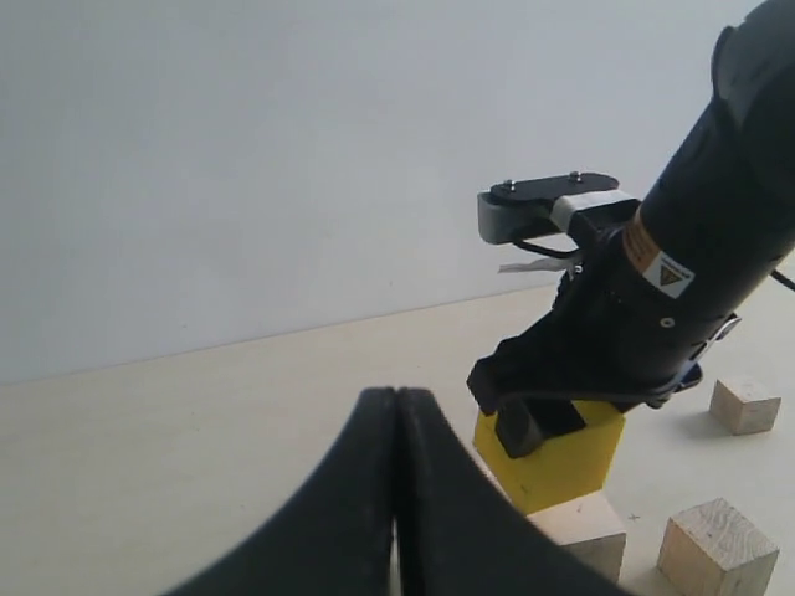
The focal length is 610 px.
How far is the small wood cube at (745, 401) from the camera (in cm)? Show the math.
Physical size ≈ 5.5 cm
Edges: (737, 435), (751, 378)
Size in pixels = √((751 − 737)² + (435 − 378)²) = 59 px
Distance from the camera = focal length × physical size / size in pixels = 610 × 5.5 / 59 = 56.9 cm
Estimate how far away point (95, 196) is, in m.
0.628
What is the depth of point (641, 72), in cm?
77.6
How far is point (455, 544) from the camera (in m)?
0.067
